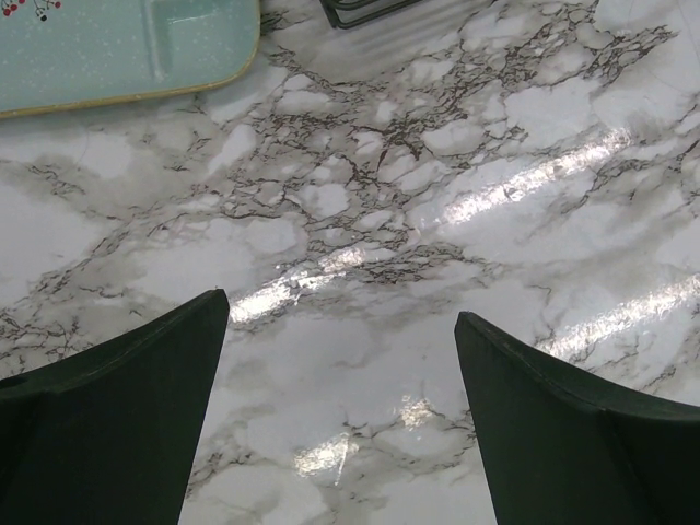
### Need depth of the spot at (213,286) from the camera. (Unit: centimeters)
27.9 cm or so.

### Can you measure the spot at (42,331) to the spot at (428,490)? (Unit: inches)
The distance is about 10.7 in.

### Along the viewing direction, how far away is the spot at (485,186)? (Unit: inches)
I'd say 11.1 in.

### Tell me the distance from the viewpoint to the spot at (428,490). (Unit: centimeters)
Close to 27.4 cm.

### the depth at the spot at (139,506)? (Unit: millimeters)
The depth is 95 mm.

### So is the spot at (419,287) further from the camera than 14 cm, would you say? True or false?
True

